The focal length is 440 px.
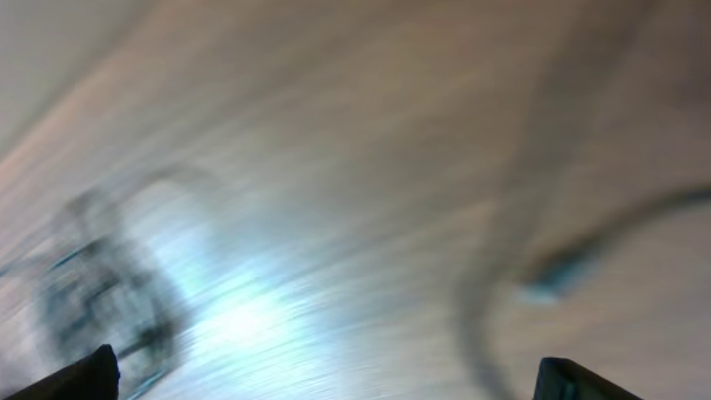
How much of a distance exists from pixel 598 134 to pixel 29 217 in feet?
1.466

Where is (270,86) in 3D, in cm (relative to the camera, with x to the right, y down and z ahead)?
(-5.6, -7.4, 29.1)

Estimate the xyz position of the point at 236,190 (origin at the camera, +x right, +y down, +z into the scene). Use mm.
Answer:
(-83, -7, 304)

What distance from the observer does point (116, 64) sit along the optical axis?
336mm

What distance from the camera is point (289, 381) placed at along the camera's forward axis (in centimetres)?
29.7

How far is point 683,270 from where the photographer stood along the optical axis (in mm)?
220

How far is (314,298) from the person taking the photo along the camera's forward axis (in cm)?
28.8

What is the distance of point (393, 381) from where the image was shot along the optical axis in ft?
0.894

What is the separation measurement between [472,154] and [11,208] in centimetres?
40.9

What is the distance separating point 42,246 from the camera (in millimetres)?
378

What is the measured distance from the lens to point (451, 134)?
0.254m

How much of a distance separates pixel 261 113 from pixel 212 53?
0.059 meters

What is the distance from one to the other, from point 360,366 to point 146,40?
280mm

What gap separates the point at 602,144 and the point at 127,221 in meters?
0.328

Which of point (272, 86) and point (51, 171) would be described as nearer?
point (272, 86)

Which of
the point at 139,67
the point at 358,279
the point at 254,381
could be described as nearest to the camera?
the point at 358,279

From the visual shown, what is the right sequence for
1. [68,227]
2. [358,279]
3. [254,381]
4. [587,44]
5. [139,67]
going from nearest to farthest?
1. [587,44]
2. [358,279]
3. [254,381]
4. [139,67]
5. [68,227]

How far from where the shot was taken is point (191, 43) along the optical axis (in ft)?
1.020

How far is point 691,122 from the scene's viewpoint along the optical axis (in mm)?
216

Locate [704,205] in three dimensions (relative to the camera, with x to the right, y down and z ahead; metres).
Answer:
(0.165, 0.003, 0.216)

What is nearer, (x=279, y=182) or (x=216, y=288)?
(x=279, y=182)

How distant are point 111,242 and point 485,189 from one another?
291 mm

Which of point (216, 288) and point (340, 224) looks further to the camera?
point (216, 288)
